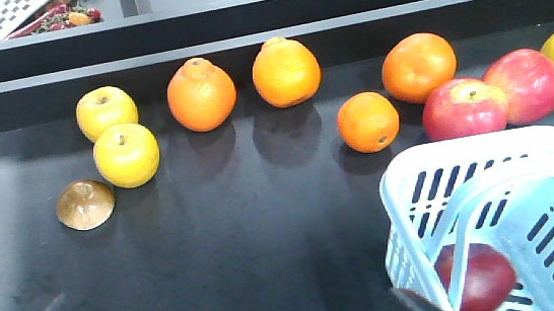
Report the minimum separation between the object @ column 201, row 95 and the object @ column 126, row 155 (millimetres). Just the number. 57
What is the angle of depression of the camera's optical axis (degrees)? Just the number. 46
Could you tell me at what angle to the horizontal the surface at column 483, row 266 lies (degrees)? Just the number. 8
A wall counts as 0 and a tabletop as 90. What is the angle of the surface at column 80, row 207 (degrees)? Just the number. 63
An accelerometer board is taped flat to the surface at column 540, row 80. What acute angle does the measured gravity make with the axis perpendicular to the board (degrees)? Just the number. 36
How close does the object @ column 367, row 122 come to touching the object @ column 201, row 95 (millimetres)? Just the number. 140
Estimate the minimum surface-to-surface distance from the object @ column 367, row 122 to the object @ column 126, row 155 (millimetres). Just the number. 231
